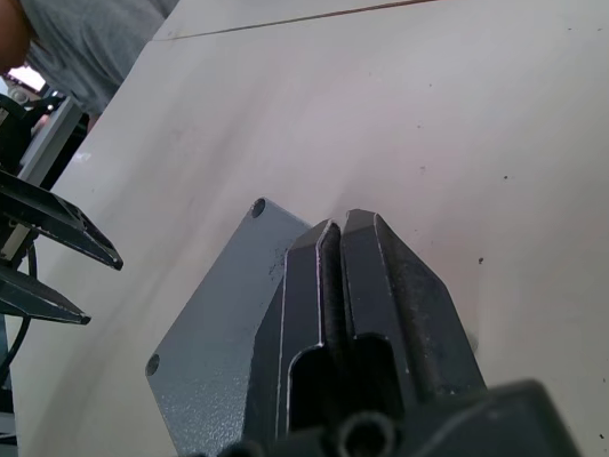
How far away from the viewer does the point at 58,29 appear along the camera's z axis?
2.785ft

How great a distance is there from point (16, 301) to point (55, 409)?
15.2 cm

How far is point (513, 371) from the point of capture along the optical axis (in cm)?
12.0

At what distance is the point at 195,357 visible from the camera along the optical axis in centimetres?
13.6

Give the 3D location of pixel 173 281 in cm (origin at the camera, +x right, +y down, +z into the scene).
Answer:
(-7.8, 3.1, 27.2)

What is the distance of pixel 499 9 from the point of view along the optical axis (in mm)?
205

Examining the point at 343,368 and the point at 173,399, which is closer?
the point at 343,368

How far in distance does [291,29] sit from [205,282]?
238 millimetres

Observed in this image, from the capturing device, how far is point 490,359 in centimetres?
12.5

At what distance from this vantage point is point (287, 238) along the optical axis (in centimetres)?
13.5

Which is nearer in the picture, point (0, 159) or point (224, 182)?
point (0, 159)

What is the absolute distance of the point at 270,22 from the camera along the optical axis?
1.176ft

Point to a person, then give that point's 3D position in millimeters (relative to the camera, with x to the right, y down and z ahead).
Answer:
[64, 6], at (-445, -412, 827)

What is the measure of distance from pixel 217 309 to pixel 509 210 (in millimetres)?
98

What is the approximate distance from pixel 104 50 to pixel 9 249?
0.75 meters

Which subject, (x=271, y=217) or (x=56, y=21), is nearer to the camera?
(x=271, y=217)

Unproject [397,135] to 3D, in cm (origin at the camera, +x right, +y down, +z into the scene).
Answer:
(4.0, -4.0, 19.4)

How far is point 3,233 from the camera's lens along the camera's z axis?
207mm
